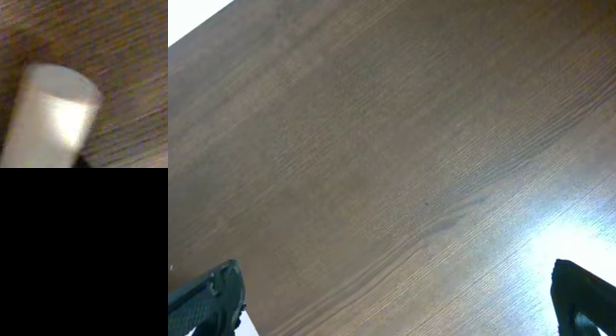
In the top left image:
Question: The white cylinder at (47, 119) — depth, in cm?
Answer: It's about 8.1 cm away.

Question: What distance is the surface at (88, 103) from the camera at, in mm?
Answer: Somewhere near 83 mm.

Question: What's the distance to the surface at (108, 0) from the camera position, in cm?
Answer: It's about 8.5 cm away.

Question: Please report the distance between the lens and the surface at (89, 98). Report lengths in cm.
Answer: It's about 8.4 cm away.

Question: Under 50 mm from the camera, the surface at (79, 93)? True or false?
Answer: false

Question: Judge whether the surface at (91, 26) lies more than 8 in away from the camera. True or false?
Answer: false

